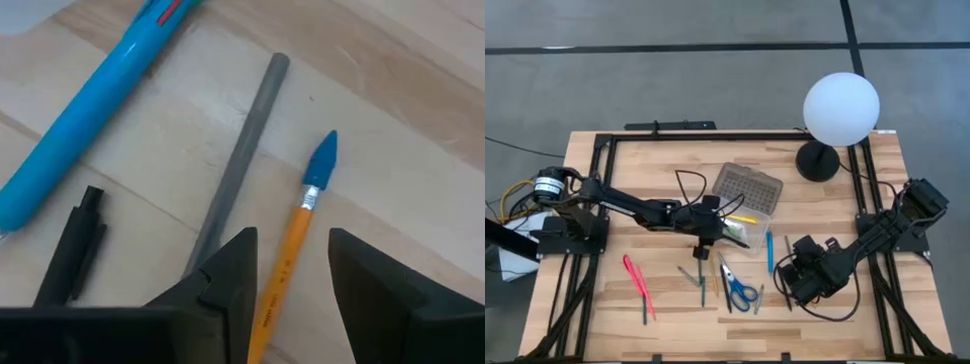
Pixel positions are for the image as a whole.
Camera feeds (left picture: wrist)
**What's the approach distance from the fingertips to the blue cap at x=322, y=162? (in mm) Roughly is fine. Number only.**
37

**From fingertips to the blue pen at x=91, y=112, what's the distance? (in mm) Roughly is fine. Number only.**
91

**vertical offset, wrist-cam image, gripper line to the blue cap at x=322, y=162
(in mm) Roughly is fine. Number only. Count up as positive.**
16

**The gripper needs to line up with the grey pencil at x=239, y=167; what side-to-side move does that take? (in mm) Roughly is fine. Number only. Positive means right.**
-20

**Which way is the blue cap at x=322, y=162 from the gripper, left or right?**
right

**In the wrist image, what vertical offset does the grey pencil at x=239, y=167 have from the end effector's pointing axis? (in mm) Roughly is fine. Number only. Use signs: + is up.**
14

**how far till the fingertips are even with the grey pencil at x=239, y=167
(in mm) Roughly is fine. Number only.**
36

